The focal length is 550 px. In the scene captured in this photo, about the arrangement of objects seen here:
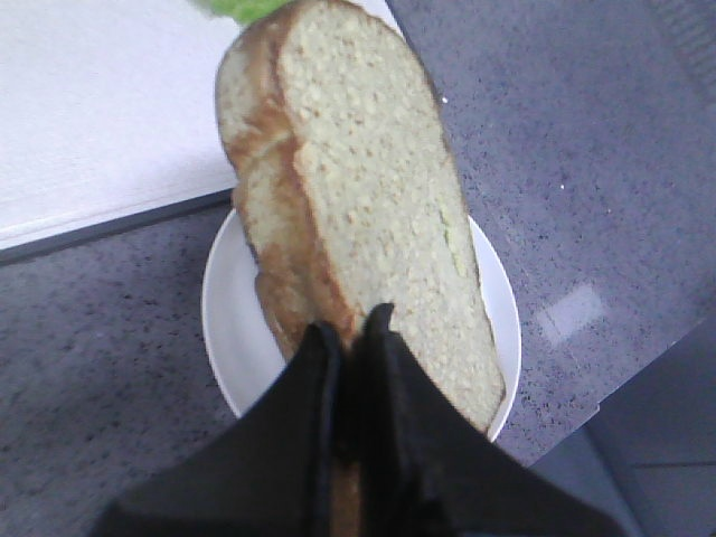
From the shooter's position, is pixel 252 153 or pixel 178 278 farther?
pixel 178 278

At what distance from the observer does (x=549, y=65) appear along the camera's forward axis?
1.507ft

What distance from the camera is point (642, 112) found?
19.29 inches

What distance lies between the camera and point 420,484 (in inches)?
2.59

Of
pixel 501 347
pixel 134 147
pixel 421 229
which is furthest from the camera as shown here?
pixel 501 347

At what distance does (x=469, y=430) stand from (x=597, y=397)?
1.032 feet

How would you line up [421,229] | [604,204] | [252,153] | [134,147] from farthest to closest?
[604,204], [134,147], [421,229], [252,153]

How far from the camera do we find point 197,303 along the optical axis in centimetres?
27.3

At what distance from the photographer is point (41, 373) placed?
23.6 centimetres

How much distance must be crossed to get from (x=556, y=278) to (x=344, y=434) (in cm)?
30.2

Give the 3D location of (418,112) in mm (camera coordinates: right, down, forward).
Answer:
(18, -40, 167)

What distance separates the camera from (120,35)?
301 mm

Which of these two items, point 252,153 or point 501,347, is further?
point 501,347

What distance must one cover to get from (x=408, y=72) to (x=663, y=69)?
0.470 meters

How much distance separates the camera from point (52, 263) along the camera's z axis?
0.253 m

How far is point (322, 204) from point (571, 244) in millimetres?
320

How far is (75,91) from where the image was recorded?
0.919ft

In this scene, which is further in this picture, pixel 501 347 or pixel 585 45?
pixel 585 45

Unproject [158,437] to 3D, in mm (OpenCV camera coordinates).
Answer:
(-89, 86, 246)

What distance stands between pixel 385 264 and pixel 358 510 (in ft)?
0.179

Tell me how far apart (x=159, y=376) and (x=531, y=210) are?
26.8 cm

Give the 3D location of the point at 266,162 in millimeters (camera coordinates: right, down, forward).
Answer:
(-20, -17, 118)

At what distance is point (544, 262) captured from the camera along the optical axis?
37.9 centimetres
